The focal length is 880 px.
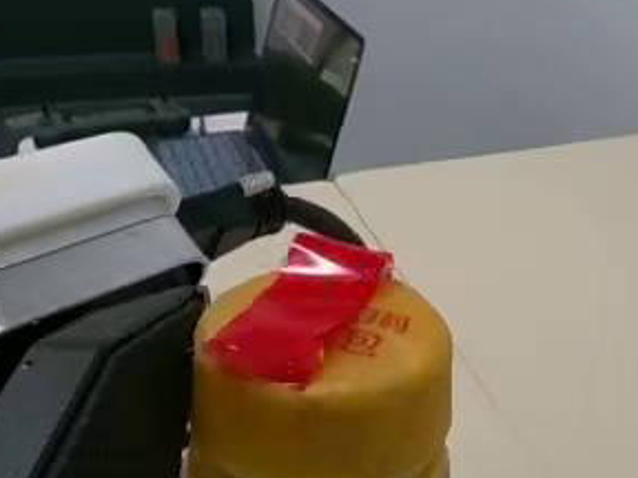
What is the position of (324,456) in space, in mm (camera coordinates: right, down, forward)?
(1, 22, 86)

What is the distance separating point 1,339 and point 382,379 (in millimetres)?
50

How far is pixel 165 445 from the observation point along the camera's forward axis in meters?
0.091

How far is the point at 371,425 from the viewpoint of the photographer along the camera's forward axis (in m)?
0.085

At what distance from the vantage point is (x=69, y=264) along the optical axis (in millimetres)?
118

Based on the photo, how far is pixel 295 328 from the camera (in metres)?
0.093

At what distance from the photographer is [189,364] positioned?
3.55 inches

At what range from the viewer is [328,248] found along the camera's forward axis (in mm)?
111

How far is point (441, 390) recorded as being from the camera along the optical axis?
91 mm

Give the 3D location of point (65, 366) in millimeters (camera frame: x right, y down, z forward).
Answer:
(-21, 11, 76)

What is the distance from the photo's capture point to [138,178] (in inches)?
5.04

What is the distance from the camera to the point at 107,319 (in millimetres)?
85

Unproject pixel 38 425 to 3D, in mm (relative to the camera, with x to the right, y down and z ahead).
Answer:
(-21, 14, 69)

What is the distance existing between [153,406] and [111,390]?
0.012m
